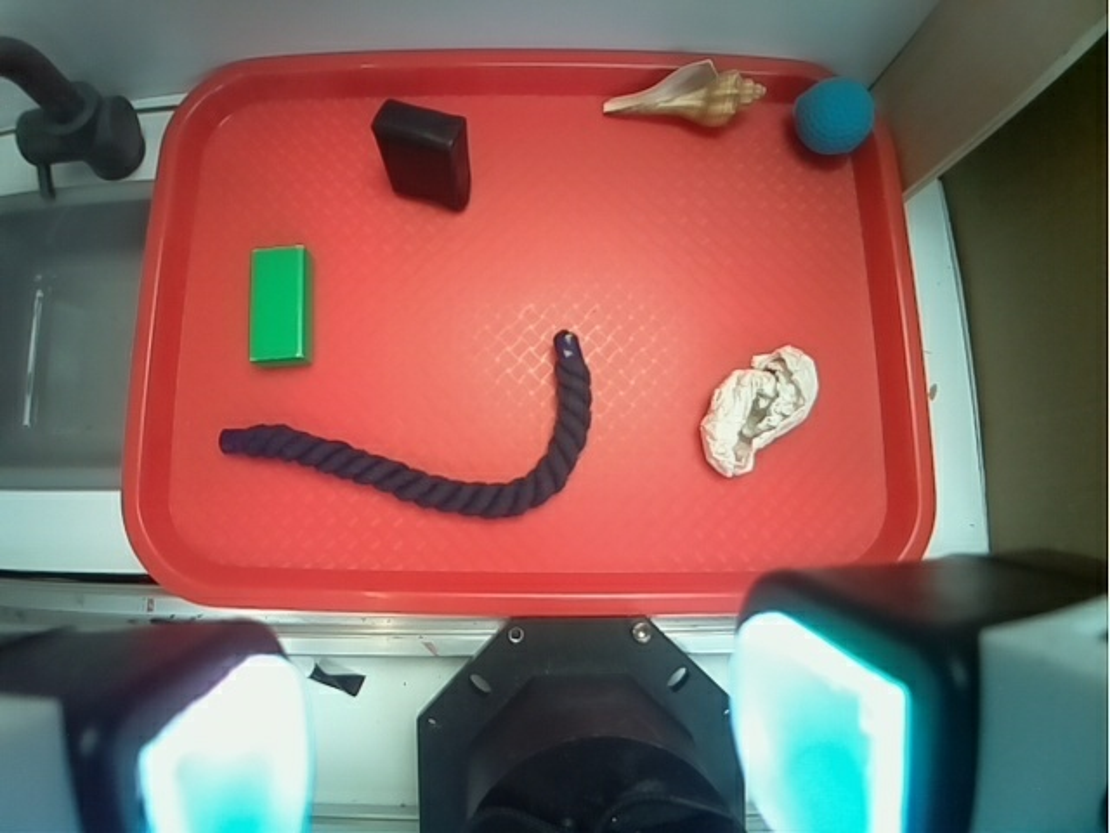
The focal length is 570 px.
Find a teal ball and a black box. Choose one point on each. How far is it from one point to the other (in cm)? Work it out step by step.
Teal ball: pixel (833, 117), depth ≈ 29.6 cm
Black box: pixel (420, 153), depth ≈ 27.3 cm
Gap in the image plane ≈ 22.1 cm
Depth gap = 29.6 - 27.3 = 2.3 cm
Straight-line distance = √(gap in the image plane² + depth gap²) = √(22.1² + 2.3²) = 22.2 cm
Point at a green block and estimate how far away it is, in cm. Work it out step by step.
Pixel: (278, 304)
Edges: (280, 247), (280, 365)
Size in the image = 365 - 247 = 118 px
Actual size ≈ 6.1 cm
Depth = focal length · actual size / size in the image = 570 · 6.1 / 118 = 29.5 cm
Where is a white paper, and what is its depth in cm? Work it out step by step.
Pixel: (758, 408)
Edges: (729, 377), (782, 434)
Size in the image = √((782 - 729)² + (434 - 377)²) = 78 px
Actual size ≈ 3.9 cm
Depth = focal length · actual size / size in the image = 570 · 3.9 / 78 = 28.5 cm
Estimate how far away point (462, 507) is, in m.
0.28
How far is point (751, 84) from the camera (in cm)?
30.6
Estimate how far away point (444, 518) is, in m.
0.28
